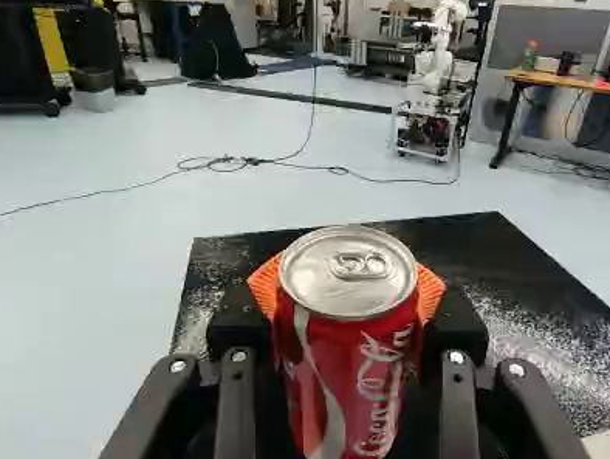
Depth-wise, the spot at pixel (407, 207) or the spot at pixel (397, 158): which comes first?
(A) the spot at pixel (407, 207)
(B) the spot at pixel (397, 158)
(A)
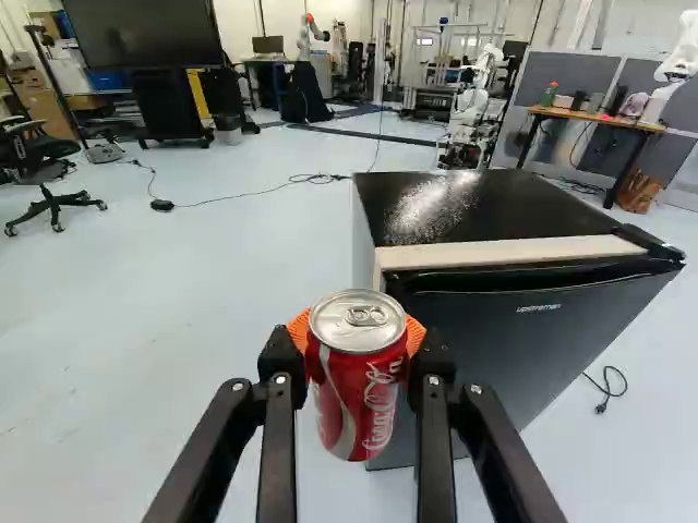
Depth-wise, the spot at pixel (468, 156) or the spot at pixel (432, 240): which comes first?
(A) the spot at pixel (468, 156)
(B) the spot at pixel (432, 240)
(B)
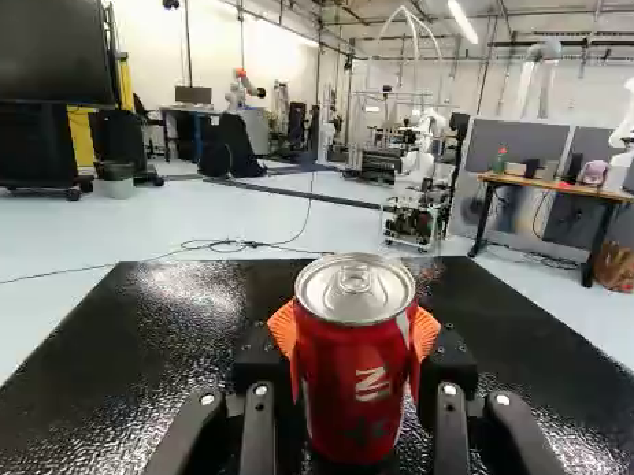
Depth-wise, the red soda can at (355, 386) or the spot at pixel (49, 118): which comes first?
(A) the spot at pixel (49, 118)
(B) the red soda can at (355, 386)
(B)
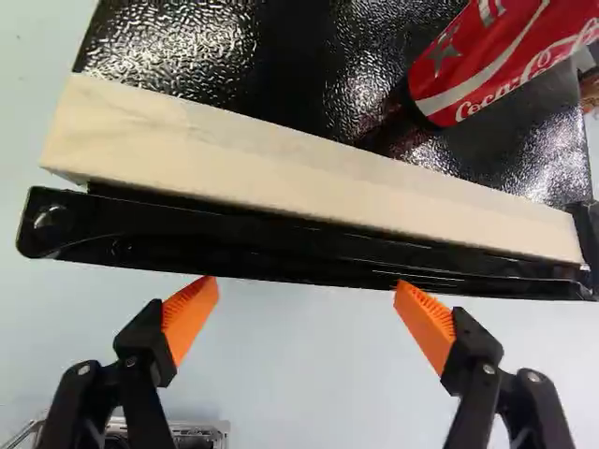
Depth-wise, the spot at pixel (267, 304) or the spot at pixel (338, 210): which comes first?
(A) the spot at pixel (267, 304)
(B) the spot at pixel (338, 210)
(B)
